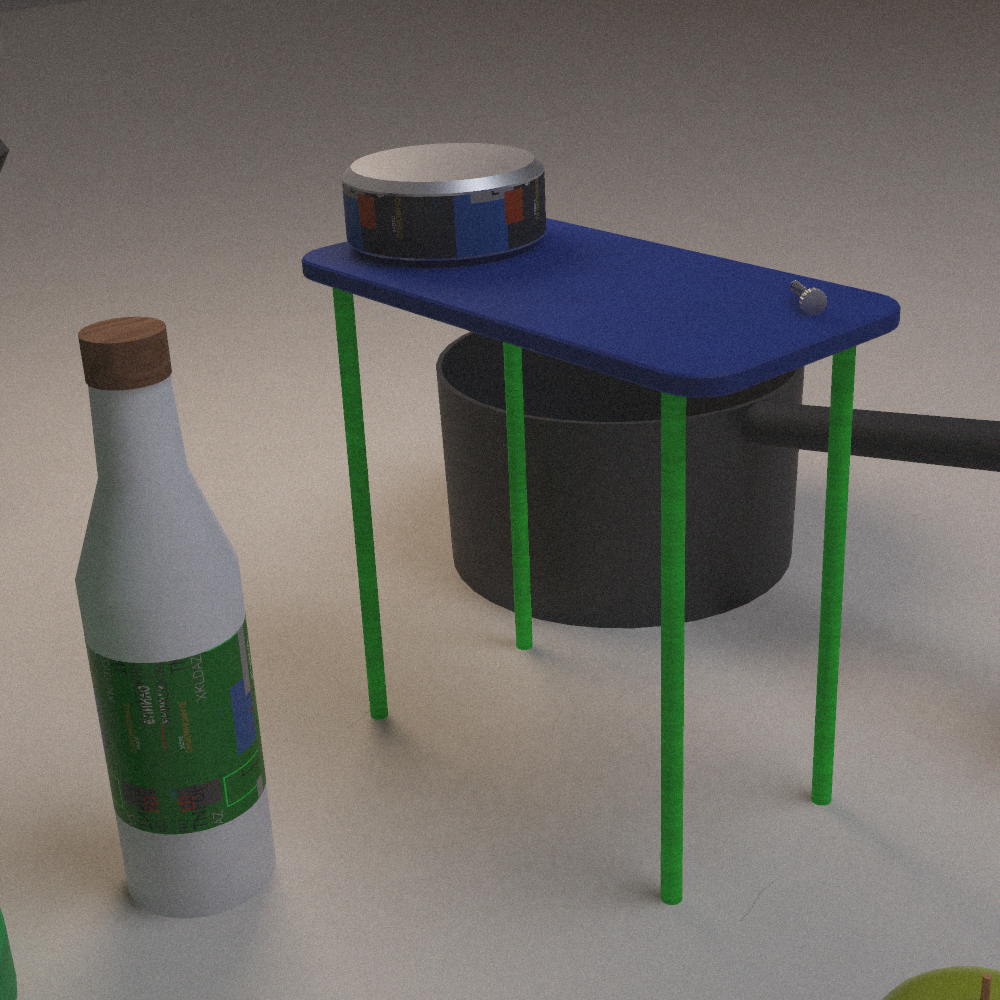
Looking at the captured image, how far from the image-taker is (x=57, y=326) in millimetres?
1331

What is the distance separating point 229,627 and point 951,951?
11.48 inches

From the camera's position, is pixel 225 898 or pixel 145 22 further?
pixel 145 22

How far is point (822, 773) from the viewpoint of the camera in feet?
2.12

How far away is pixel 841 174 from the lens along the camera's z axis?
1.74m

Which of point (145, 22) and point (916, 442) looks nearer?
point (916, 442)

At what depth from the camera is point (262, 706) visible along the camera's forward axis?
0.74m

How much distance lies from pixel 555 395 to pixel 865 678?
289 millimetres

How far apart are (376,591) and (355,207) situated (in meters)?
0.18

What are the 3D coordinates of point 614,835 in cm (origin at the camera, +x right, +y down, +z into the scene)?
(4.8, 13.9, 64.0)

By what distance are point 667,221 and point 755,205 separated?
111 millimetres

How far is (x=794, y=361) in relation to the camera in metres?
0.52

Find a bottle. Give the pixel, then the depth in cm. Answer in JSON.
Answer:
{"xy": [167, 645], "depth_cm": 55.4}

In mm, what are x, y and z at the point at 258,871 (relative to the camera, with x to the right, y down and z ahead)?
(-96, 148, 613)

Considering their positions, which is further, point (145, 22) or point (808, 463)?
point (145, 22)

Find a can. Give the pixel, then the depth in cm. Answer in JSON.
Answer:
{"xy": [444, 204], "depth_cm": 61.1}

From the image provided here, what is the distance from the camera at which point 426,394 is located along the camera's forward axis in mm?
1136

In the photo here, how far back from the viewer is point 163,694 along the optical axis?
56.2cm

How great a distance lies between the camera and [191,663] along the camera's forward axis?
1.839 feet
